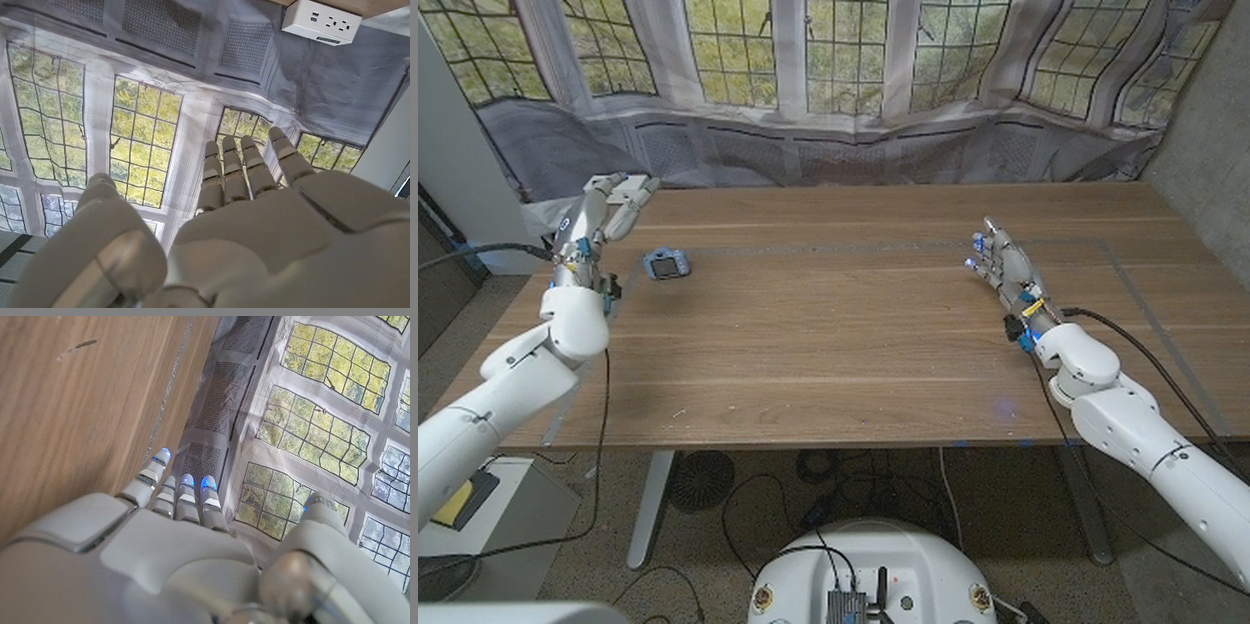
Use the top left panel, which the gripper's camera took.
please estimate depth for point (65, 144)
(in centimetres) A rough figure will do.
53 centimetres.
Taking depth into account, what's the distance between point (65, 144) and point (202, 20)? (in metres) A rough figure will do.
0.47 metres.
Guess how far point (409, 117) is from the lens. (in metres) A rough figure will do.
1.24 metres.
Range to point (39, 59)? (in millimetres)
440 millimetres.
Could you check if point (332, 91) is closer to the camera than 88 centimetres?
Yes.
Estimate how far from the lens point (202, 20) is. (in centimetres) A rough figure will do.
48 centimetres.
